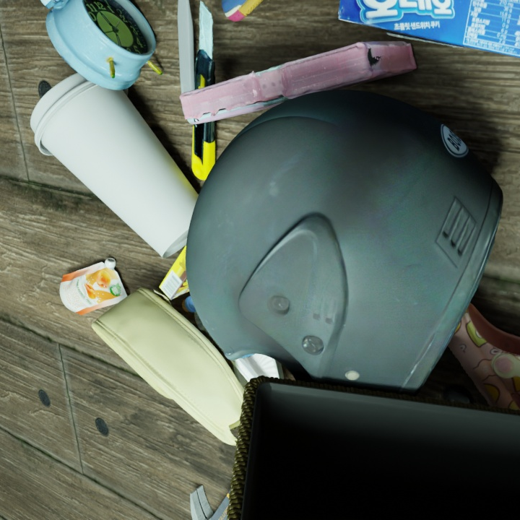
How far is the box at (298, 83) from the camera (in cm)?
64.9
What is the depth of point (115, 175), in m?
0.747
